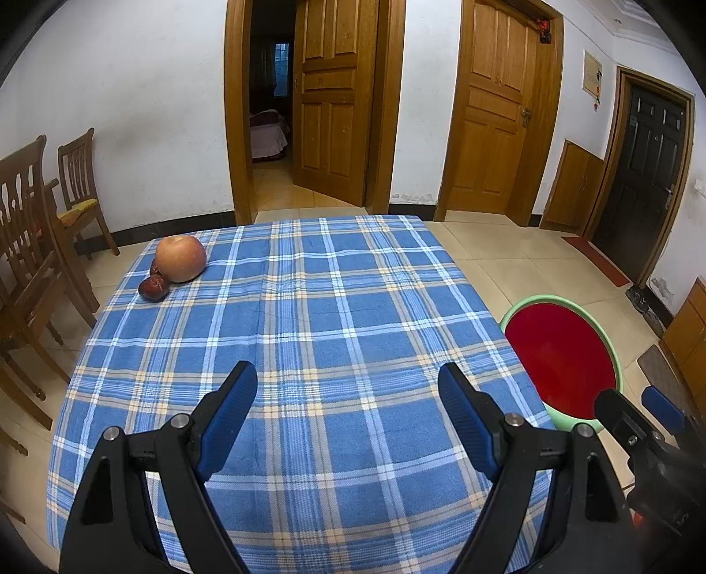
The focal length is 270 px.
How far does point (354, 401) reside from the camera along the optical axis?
229 millimetres

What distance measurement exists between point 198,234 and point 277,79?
3716mm

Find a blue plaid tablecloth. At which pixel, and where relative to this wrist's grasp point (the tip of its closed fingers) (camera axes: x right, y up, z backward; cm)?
(336, 318), offset (-1.6, 0.5, -17.6)

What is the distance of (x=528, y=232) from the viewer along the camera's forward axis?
6.186 feet

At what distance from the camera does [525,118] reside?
152.3 cm

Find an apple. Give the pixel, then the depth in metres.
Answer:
(181, 258), 0.313 metres

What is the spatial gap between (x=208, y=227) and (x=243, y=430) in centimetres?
170.2

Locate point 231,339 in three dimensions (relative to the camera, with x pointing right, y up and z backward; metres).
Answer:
(-0.129, -0.051, -0.273)

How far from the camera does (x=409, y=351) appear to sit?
27.4 cm

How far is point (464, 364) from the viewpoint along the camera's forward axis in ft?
0.855

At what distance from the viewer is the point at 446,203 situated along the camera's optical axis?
1.763 metres

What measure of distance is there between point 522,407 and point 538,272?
5.338 feet

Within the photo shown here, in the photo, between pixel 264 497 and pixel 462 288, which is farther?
pixel 462 288

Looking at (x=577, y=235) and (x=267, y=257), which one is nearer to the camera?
(x=267, y=257)

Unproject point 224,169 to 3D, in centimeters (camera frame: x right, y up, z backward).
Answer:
(-73.7, 72.0, -136.1)

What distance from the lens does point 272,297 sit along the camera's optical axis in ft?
1.073

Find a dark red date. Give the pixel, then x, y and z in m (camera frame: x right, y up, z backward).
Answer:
[153,288], at (-0.264, 0.005, -0.296)

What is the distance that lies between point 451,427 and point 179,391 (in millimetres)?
259

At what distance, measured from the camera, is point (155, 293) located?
0.297 m

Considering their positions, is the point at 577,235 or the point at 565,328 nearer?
the point at 565,328
